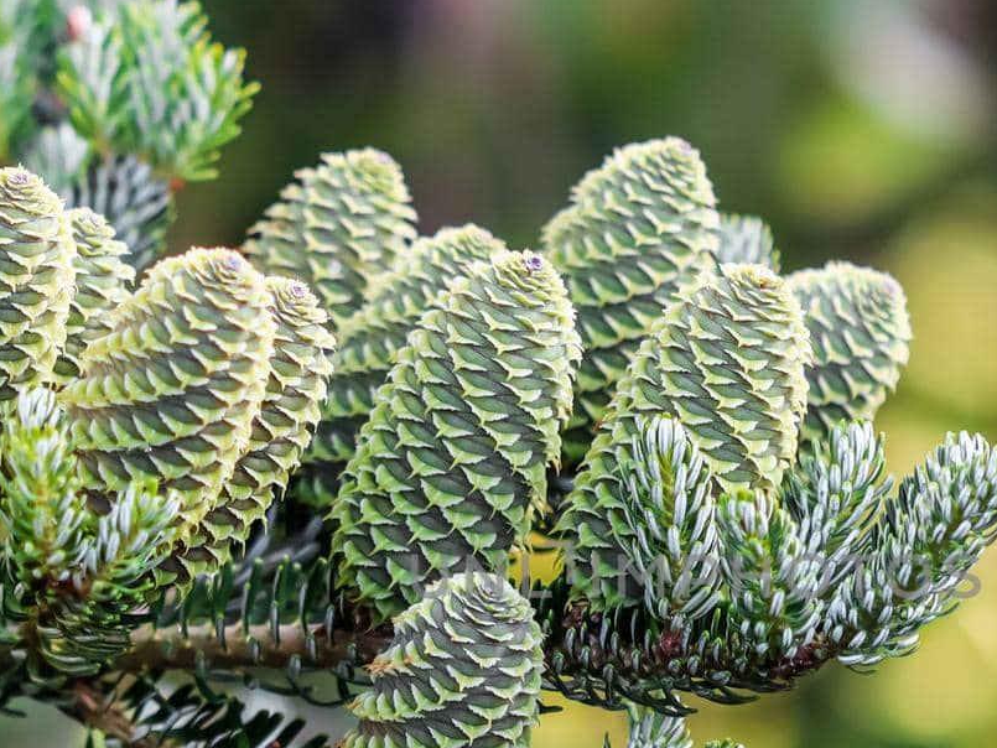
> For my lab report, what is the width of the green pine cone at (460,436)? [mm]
26 millimetres
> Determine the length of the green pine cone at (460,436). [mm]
55 millimetres
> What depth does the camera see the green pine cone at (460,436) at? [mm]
457 millimetres
